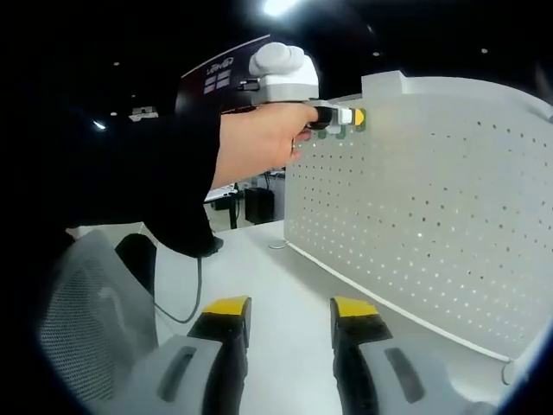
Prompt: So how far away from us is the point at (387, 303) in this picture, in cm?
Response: It's about 27.8 centimetres away.

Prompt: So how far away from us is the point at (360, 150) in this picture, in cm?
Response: It's about 29.6 centimetres away.

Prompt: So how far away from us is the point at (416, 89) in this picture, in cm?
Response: It's about 169.4 centimetres away.

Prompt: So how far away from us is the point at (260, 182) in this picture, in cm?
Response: It's about 310.4 centimetres away.

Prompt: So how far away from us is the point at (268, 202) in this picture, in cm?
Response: It's about 264.0 centimetres away.

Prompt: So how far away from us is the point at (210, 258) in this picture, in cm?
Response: It's about 44.1 centimetres away.

